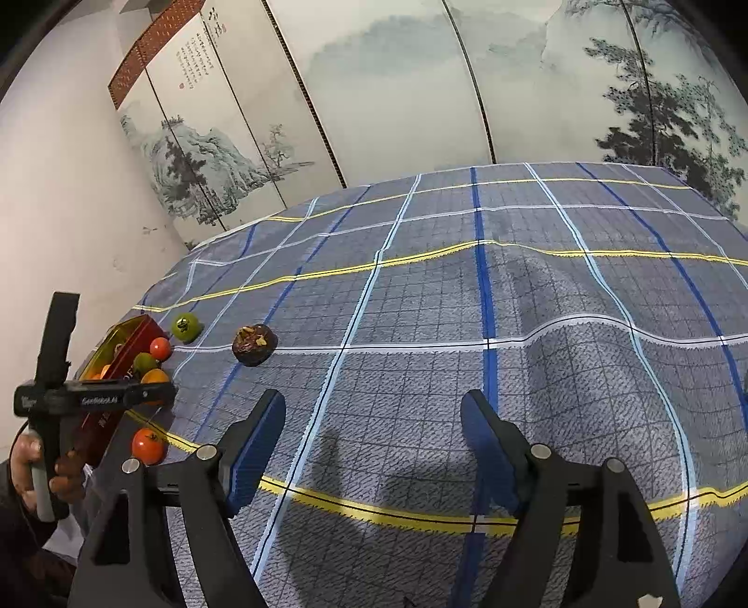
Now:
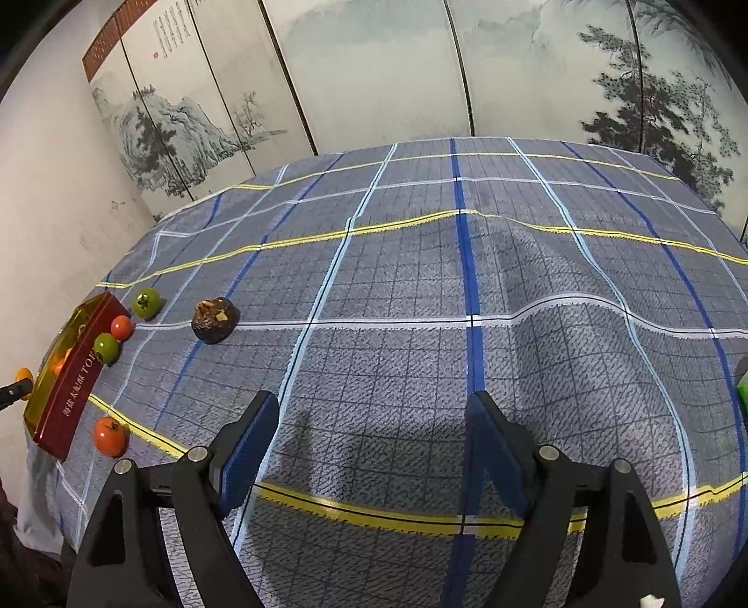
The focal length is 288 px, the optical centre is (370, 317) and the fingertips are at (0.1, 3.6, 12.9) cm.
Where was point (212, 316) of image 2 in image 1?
[252, 341]
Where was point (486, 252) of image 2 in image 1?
[502, 280]
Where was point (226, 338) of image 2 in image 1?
[265, 361]
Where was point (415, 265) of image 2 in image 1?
[438, 294]
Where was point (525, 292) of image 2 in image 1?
[536, 315]
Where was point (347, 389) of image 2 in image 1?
[376, 406]
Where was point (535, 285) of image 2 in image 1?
[545, 308]
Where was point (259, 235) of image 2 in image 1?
[293, 266]
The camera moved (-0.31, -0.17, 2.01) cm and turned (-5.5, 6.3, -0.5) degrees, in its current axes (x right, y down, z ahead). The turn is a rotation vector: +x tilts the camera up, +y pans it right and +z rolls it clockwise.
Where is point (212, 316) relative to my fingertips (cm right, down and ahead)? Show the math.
In image 1: (252, 341)
Lens distortion: too large to triangulate
Depth ≈ 19.6 cm
Right of the camera ≈ -12.1 cm
Down from the camera ≈ -0.1 cm
Offset = (right, down, depth) − fingertips = (-12.1, -0.1, 19.6) − (0.1, 3.6, 12.9) = (-12.2, -3.7, 6.7) cm
Between the fingers? no
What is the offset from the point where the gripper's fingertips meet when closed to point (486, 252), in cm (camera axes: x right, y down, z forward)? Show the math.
In image 1: (502, 280)
Lens distortion: too large to triangulate
Depth ≈ 18.5 cm
Right of the camera ≈ 8.0 cm
Down from the camera ≈ -4.5 cm
Offset = (right, down, depth) − fingertips = (8.0, -4.5, 18.5) − (0.1, 3.6, 12.9) = (7.9, -8.1, 5.6) cm
Between the fingers? no
